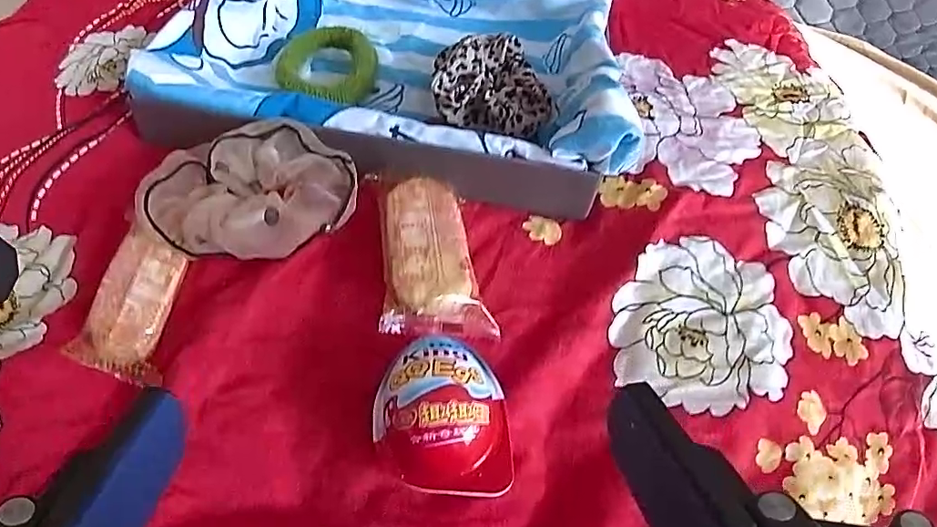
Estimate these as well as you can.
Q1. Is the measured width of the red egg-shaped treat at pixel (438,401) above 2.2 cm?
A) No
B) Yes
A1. B)

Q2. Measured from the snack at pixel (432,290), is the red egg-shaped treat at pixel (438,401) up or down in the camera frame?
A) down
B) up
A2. A)

